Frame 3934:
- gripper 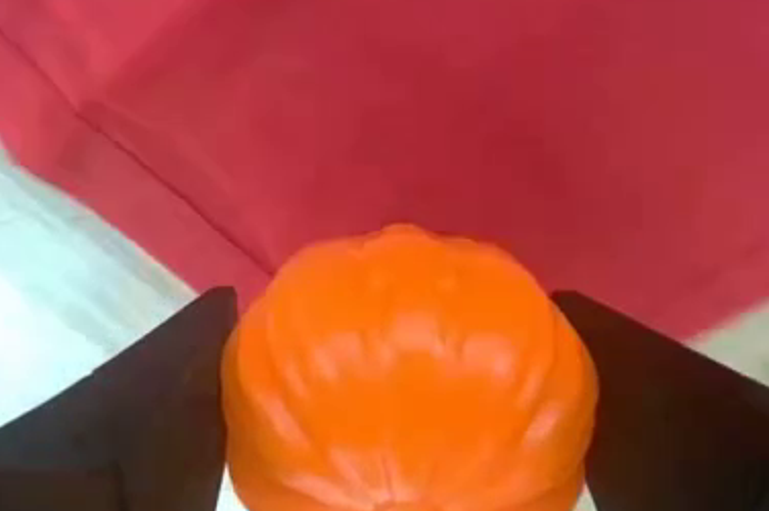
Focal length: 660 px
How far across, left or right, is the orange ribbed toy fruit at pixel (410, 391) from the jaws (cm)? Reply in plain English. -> Measured sideways from the fingers, the position of the orange ribbed toy fruit at pixel (410, 391) is 0.3 cm left.
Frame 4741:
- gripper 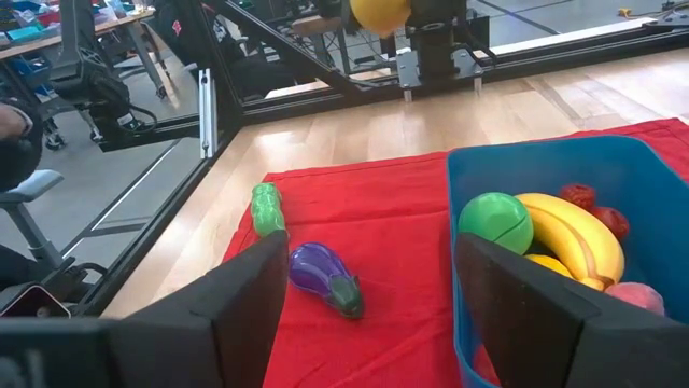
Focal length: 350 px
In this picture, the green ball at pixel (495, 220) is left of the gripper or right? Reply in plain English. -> The green ball at pixel (495, 220) lies to the gripper's right.
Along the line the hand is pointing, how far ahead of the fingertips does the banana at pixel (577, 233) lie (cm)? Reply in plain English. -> The along-axis distance from the fingertips to the banana at pixel (577, 233) works out to 10.2 cm.
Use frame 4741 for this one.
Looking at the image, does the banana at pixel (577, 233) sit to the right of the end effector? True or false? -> True
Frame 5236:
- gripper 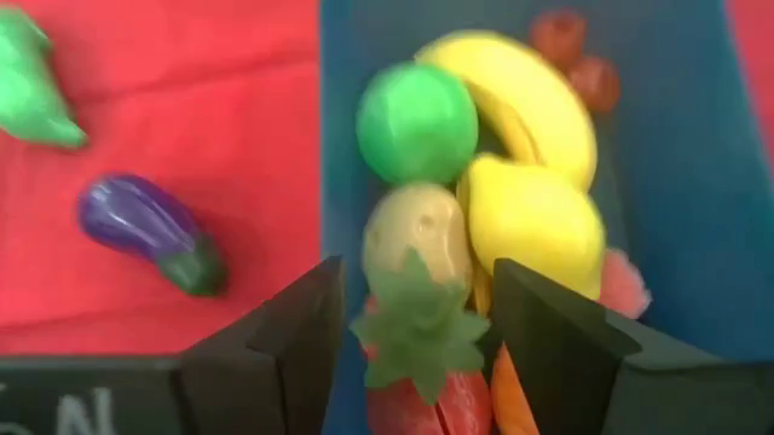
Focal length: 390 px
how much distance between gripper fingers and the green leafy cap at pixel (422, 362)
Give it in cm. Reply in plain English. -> From the end effector fingertips to the green leafy cap at pixel (422, 362) it is 2.3 cm.
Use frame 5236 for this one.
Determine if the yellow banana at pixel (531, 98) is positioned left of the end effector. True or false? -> False
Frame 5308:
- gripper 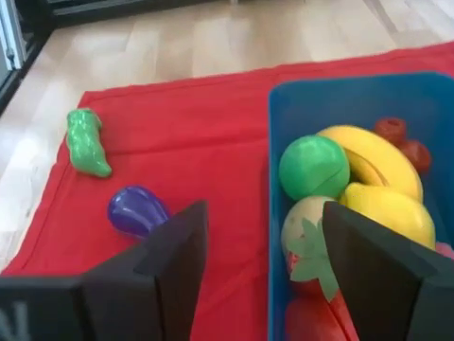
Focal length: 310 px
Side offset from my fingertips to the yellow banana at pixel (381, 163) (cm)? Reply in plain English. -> The lateral shift required before the jaws line up with the yellow banana at pixel (381, 163) is 8.8 cm right.
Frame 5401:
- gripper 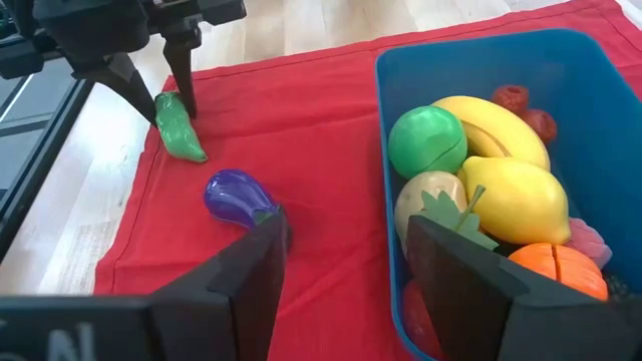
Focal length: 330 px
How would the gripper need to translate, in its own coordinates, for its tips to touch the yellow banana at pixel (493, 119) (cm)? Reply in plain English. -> To bring the fingertips to the yellow banana at pixel (493, 119), the gripper must move 9.9 cm right, 1.9 cm up and 11.0 cm forward.
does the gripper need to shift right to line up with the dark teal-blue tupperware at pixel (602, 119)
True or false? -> True
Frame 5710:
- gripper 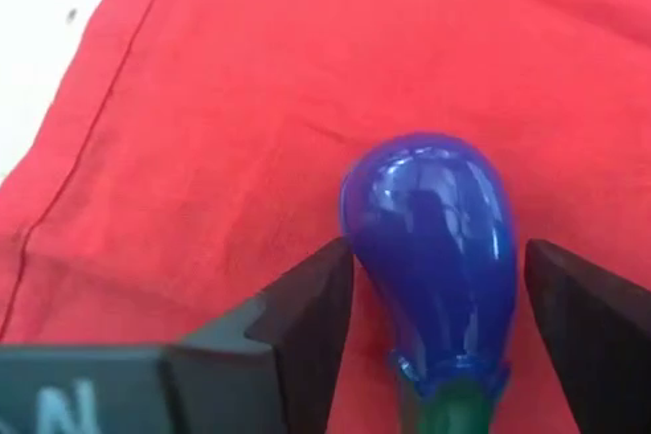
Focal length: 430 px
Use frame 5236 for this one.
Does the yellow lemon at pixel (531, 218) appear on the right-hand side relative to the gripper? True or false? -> True
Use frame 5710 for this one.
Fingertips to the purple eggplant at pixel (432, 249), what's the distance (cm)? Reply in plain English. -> Distance from the claw tips to the purple eggplant at pixel (432, 249) is estimated at 1.5 cm.
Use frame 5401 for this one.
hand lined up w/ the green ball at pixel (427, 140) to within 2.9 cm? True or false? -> False
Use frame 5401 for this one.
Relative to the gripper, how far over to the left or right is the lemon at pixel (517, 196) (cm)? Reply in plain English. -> To line the gripper up with the lemon at pixel (517, 196), it needs to move 9.0 cm right.
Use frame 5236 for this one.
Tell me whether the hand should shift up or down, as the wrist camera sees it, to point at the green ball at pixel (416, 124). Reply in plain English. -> As shown by the wrist cam, the gripper reaches the green ball at pixel (416, 124) in aim by moving up.
